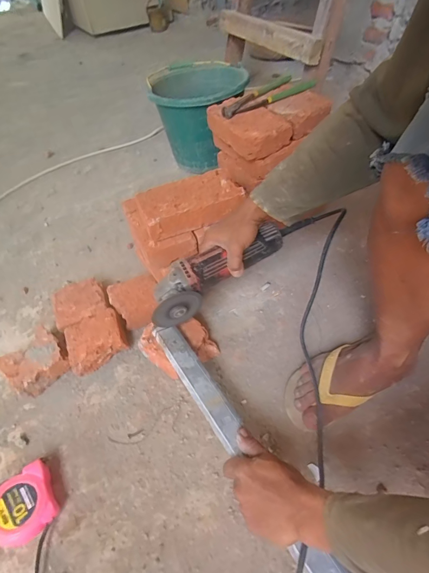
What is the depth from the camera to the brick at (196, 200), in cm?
65.1
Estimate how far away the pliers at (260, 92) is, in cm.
77.4
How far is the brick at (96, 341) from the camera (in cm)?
64.5
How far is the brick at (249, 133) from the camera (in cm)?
74.4
